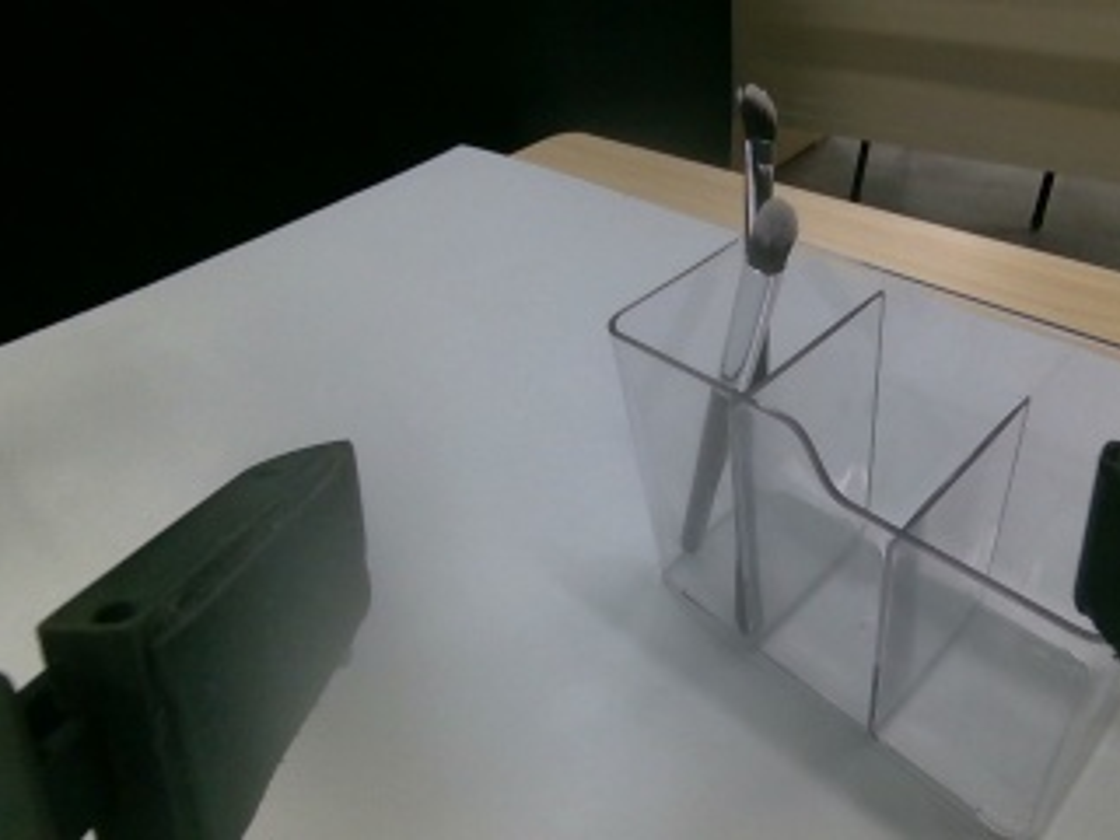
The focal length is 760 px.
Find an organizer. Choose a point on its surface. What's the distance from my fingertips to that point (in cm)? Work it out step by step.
Where the fingertips would meet: pixel (713, 462), depth: about 11.2 cm
Organizer: pixel (873, 547), depth: about 15.6 cm
Forward = object depth - fingertip depth = 15.6 - 11.2 = 4.4 cm
Right of the fingertips: about 3.6 cm
Down from the fingertips: about 2.0 cm
Total distance = sqrt(forward^2 + right^2 + down^2) = sqrt(4.4^2 + 3.6^2 + 2.0^2) = 6.0 cm
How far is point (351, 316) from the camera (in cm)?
41.6
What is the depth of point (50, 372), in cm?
41.5
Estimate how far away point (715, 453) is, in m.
0.182
